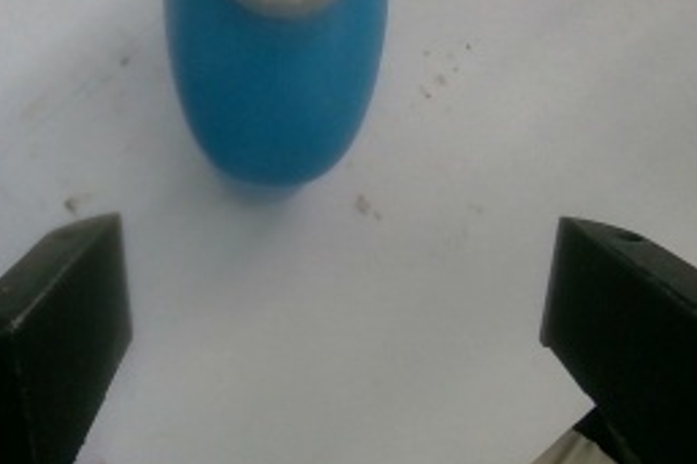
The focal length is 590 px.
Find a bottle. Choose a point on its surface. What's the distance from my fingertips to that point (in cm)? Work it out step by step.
Where the fingertips would meet: at (330, 270), depth ≈ 11.4 cm
Bottle: at (272, 39), depth ≈ 11.9 cm
Ahead = object depth - fingertip depth = 11.9 - 11.4 = 0.5 cm
Right of the fingertips ≈ -1.1 cm
Down from the fingertips ≈ -4.6 cm
Distance = sqrt(ahead^2 + right^2 + down^2) = sqrt(0.5^2 + (-1.1)^2 + (-4.6)^2) = 4.8 cm
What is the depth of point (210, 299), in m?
0.293
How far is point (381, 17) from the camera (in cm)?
13.7
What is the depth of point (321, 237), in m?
0.296
